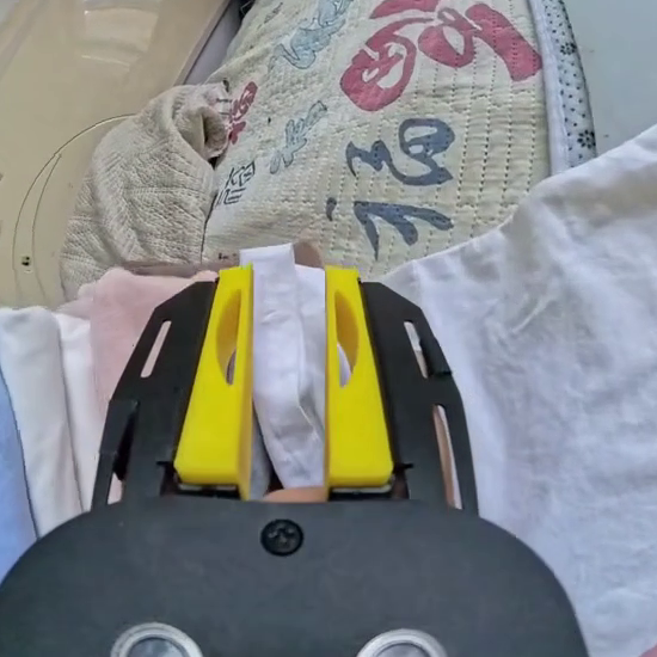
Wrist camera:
Weighing the spot at (259, 133) against the spot at (222, 11) for camera distance, the nearer is the spot at (259, 133).
Weighing the spot at (492, 335) against the spot at (77, 102) for camera distance, the nearer is the spot at (492, 335).
Weighing the spot at (498, 468) against the spot at (382, 443) for camera distance, the nearer is the spot at (382, 443).
In this image, the depth of the spot at (231, 159) is roughly 49.2 centimeters.
Measured in 3D, the distance from the spot at (77, 102) to the spot at (382, 443) is 112.8 centimeters.
The real-world distance between the spot at (498, 468) and the spot at (231, 159) is approximately 54.1 centimeters.
